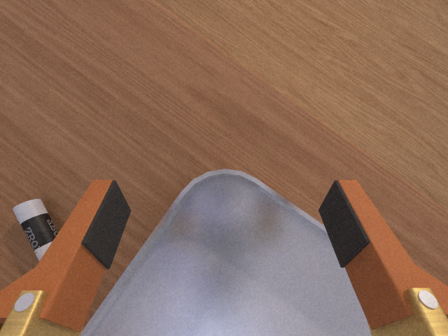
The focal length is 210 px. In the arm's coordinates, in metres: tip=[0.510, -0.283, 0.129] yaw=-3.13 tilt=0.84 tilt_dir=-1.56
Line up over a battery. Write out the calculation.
Battery: pixel (36, 225)
Where the gripper would land if lowered straight down: (224, 190)
Error right in the picture ≈ -0.148 m
Error up in the picture ≈ -0.026 m
Picture right, in the arm's axes = (cos(yaw), sin(yaw)) = (cos(-3.13), sin(-3.13)) = (-1.000, -0.012)
Picture up, in the arm's axes = (-sin(yaw), cos(yaw)) = (0.012, -1.000)
Move = error right × picture right + error up × picture up = -0.148 × (-1.000, -0.012) + (-0.026) × (0.012, -1.000) = (0.148, 0.028) m
Target = tip + move = (0.510, -0.283) + (0.148, 0.028) = (0.658, -0.255) m
Distance to move = √(0.148² + 0.028²) = 0.151 m
Already lined up (within 0.02 m)? 0.151 ≥ 0.02, so no
